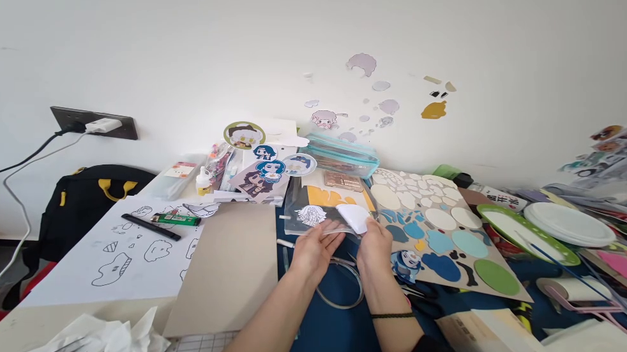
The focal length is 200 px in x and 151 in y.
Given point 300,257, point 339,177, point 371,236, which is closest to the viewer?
point 300,257

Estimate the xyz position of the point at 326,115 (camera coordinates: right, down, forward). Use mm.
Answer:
(34, -212, 513)

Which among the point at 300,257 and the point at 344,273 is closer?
the point at 300,257

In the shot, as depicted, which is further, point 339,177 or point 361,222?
point 339,177

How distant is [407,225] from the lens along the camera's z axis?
49.6cm

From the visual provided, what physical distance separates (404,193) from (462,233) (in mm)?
155

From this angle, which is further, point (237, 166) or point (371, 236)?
point (237, 166)

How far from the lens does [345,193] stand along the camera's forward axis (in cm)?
48.4

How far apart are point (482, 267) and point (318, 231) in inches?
13.39

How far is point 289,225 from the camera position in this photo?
1.270 ft

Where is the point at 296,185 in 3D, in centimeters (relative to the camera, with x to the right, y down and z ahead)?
(-4.0, 2.9, 48.1)

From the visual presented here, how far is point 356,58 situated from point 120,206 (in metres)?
0.64

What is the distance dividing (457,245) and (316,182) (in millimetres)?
343

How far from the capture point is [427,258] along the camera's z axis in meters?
0.45

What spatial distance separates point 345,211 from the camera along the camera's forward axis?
421 millimetres

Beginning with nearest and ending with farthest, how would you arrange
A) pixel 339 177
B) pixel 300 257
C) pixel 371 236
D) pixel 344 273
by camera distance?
pixel 300 257
pixel 371 236
pixel 344 273
pixel 339 177

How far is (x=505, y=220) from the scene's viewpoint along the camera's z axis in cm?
56.3

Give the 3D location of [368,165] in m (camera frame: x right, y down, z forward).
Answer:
(0.141, -0.037, 0.534)

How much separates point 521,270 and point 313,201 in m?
0.51

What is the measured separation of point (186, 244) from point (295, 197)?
0.23 metres

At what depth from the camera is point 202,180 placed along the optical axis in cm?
42.6

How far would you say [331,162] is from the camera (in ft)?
1.73

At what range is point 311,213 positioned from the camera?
0.41 meters
